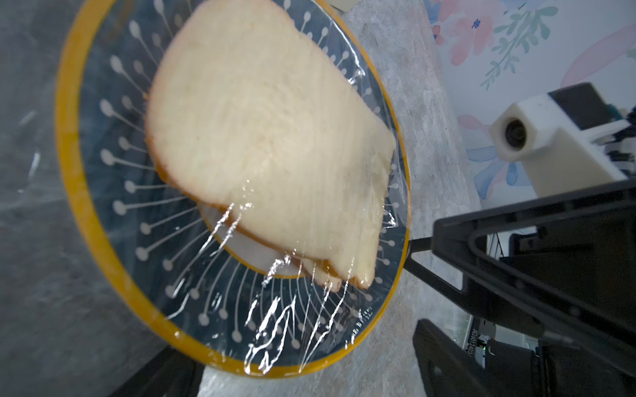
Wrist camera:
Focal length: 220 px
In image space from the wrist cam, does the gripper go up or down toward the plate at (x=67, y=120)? up
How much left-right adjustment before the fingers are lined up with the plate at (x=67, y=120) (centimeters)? 7.4 to the left
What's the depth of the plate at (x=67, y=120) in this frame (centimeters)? 6.6
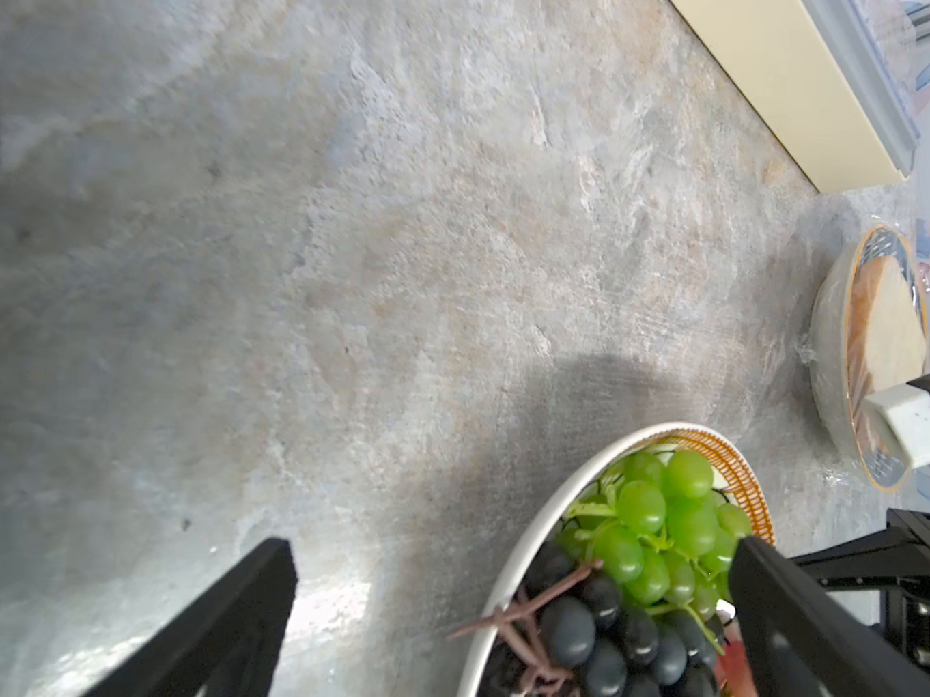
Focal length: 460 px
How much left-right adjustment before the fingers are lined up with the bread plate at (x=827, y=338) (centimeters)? 22.8 to the right
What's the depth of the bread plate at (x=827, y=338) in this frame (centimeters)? 33.5
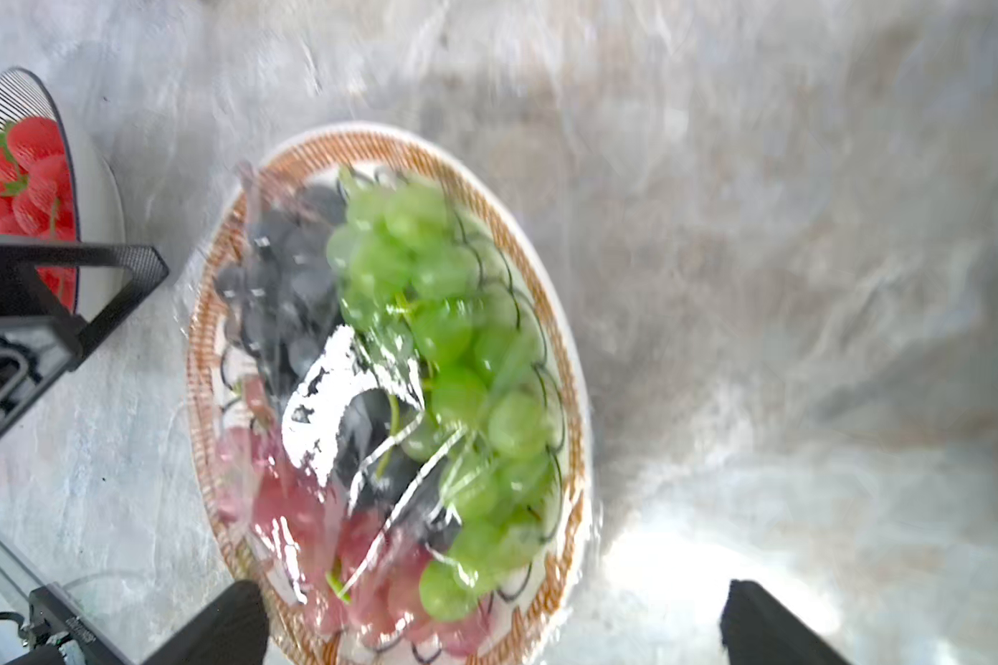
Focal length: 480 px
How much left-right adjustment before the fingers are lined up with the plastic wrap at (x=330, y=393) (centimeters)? 6.2 to the left
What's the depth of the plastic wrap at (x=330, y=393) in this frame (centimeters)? 16.8
